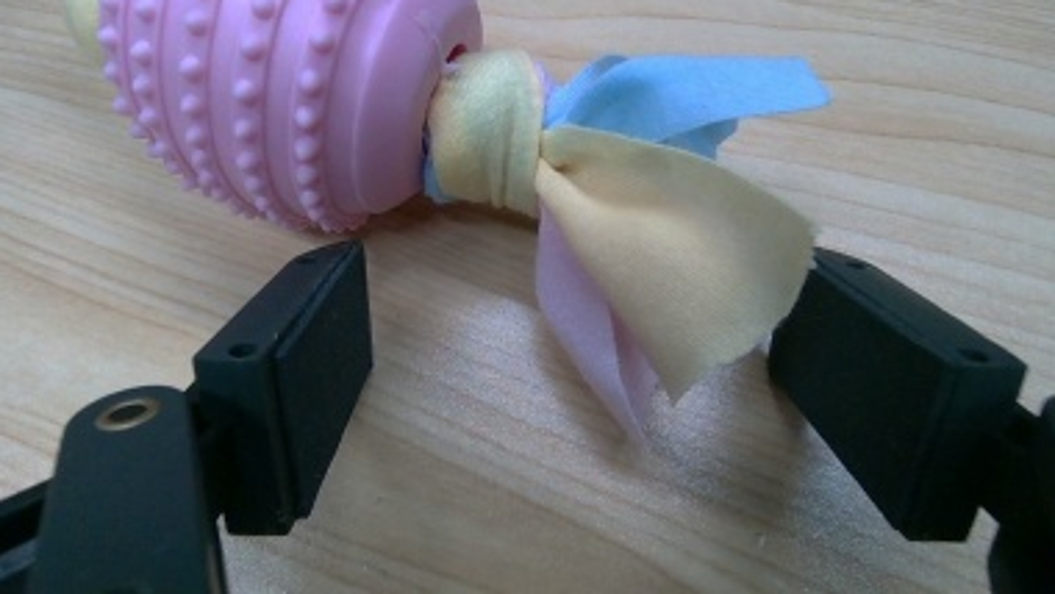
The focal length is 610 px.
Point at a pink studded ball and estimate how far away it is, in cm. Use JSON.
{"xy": [281, 34], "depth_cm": 7.4}
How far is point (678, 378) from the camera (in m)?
0.08
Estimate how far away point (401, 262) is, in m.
0.11
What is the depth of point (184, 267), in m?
0.11
